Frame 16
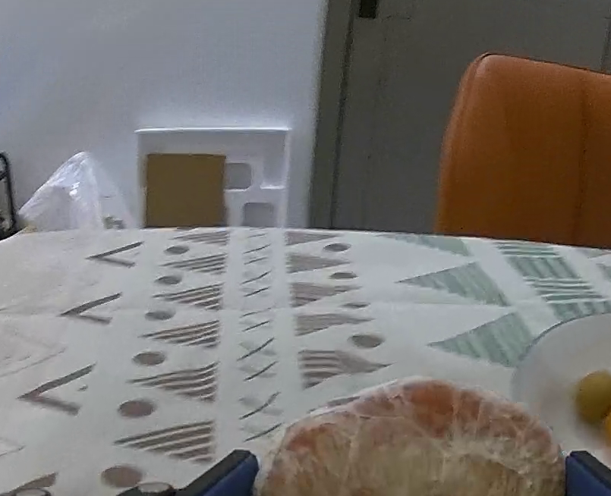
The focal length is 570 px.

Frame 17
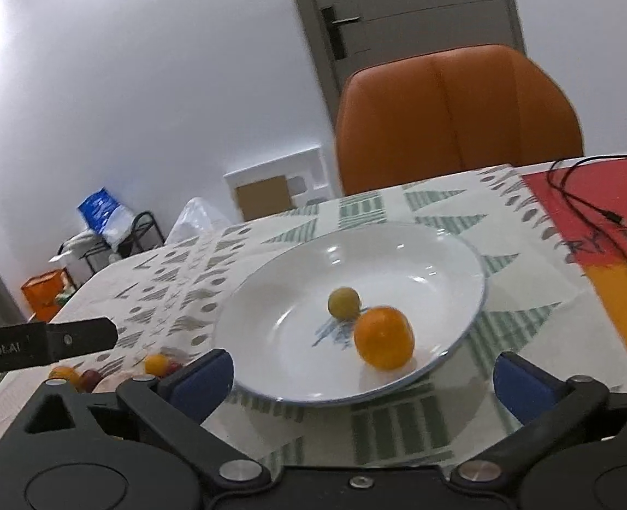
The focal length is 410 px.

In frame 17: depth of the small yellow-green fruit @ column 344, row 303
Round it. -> Roughly 1 ft
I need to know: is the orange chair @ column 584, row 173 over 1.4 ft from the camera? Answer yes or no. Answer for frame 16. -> Yes
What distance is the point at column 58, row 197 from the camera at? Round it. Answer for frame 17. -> Roughly 7 ft
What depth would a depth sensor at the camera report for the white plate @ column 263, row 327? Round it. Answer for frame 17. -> Roughly 1 ft
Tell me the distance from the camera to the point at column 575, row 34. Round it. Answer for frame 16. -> Roughly 5 ft
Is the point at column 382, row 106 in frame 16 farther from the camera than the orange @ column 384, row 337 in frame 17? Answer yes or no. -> Yes
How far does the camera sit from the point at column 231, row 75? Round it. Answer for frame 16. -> Roughly 5 ft
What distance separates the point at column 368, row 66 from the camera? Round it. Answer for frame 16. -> Roughly 5 ft
